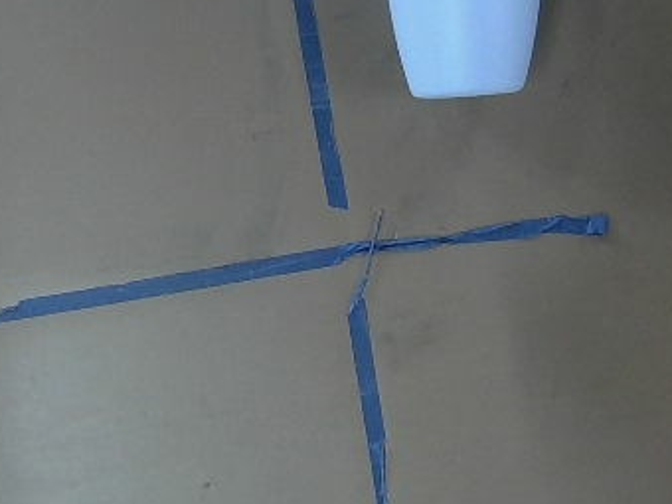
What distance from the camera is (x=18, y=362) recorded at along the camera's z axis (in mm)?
473

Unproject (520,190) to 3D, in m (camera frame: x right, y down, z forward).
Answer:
(0.095, -0.031, 0.478)

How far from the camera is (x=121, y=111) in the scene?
46.7 cm

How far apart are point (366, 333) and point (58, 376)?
16.3 centimetres

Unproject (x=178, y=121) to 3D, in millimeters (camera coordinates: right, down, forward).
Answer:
(-81, -67, 468)

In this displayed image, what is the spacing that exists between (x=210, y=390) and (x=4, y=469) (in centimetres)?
11.8

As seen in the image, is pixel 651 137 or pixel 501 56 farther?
pixel 651 137

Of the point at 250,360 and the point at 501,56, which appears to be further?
the point at 250,360

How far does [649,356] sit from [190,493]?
0.250 meters

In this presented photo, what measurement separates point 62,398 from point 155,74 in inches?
6.92

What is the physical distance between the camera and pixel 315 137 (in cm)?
47.2

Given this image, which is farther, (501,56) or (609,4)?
(609,4)

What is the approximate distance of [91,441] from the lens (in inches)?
18.79

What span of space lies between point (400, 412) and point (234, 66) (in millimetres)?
199

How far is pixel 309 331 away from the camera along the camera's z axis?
0.478 metres

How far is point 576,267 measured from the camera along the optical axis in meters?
0.481

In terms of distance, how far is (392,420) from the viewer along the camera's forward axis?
0.482m

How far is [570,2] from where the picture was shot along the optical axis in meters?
0.474

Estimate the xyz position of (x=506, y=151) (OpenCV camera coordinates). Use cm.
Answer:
(8.7, -5.2, 47.7)

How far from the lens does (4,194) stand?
0.467m

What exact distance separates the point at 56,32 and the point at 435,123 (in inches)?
7.83
